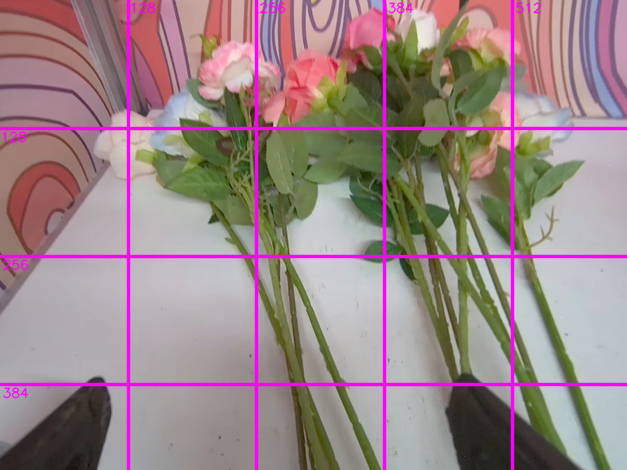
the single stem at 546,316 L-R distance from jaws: right 18.6 centimeters
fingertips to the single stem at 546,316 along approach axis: 11.4 centimeters
